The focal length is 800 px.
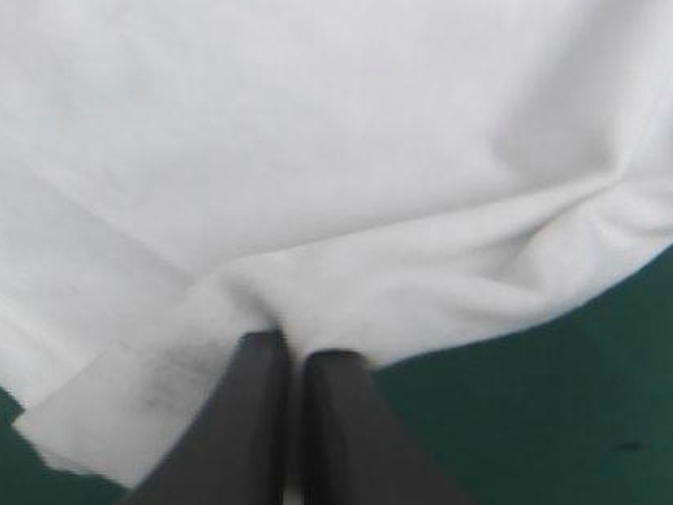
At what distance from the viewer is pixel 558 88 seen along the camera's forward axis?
0.465 ft

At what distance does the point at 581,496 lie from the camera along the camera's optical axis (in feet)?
0.58

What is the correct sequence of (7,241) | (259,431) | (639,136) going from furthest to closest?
(7,241), (639,136), (259,431)

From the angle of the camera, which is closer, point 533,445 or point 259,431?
point 259,431

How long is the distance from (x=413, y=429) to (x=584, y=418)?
3.6 cm

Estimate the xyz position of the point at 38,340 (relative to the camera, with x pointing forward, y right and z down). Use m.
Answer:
(0.192, -0.072, 0.021)

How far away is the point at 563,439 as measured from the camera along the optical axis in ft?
0.57

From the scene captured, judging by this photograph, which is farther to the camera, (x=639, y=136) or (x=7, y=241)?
(x=7, y=241)

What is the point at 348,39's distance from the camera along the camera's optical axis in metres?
0.15

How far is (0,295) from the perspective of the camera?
193 mm

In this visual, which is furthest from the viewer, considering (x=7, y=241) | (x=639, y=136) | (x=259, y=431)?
(x=7, y=241)

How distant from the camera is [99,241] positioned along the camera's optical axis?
0.18 meters

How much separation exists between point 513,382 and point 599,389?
1.6 centimetres

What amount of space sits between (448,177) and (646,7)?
4.4cm

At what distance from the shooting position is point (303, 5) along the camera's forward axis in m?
0.15

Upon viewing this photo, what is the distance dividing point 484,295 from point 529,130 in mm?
31

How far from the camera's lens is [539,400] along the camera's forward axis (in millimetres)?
171

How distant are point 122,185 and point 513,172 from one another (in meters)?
0.08

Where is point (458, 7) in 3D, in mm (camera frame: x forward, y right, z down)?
(144, 22, -45)

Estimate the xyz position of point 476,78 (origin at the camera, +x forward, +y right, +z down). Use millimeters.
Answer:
(147, 26, -32)

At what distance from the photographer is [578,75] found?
14.0 cm

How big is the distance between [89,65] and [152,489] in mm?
114
